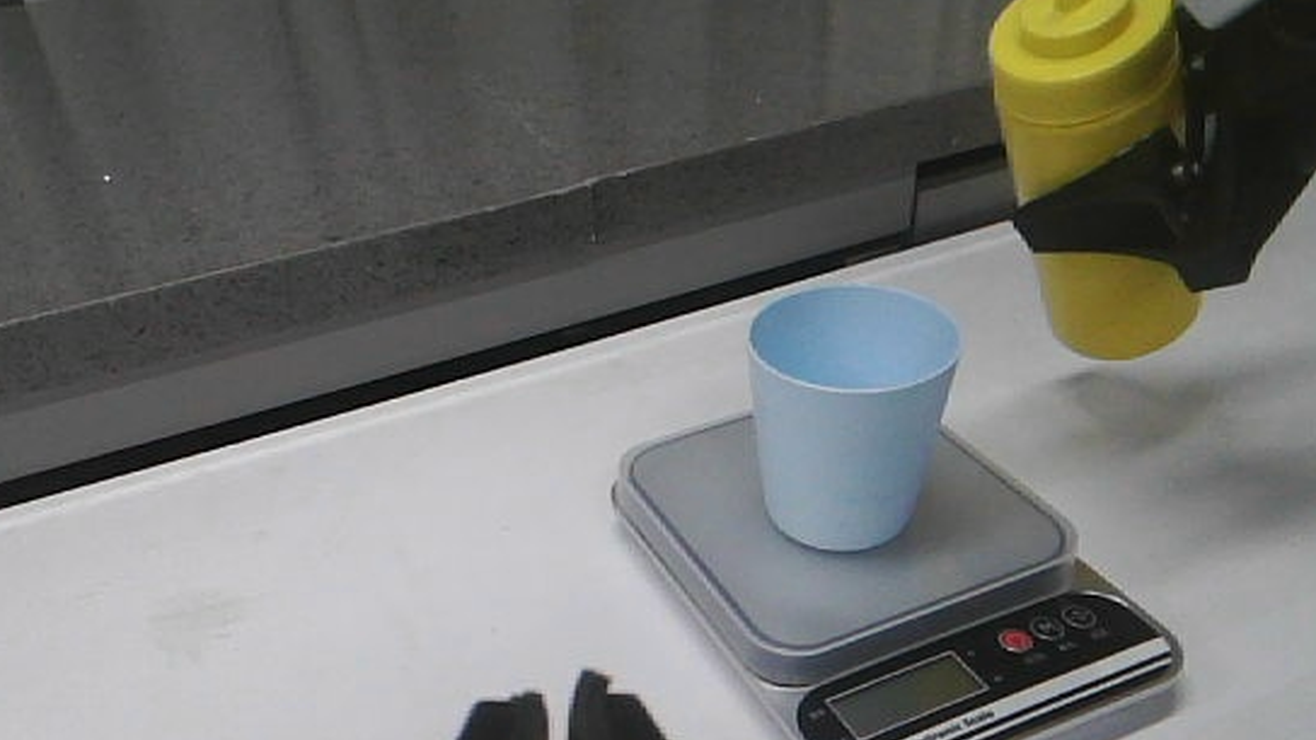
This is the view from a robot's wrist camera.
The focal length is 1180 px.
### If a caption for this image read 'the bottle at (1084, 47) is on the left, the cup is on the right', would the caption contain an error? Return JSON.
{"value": "yes"}

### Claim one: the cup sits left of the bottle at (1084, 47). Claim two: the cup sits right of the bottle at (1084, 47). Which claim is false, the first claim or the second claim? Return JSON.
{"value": "the second claim"}

